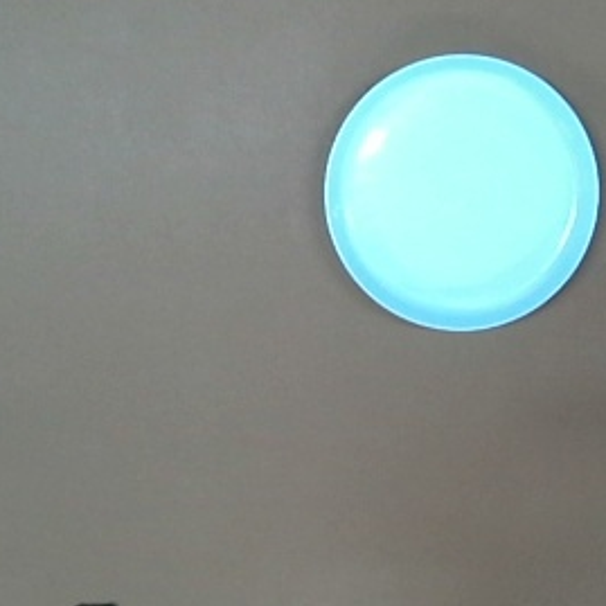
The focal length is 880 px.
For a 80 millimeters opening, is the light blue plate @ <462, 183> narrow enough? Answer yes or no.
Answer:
no
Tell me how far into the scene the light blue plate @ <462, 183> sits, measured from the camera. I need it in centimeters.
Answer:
60.1
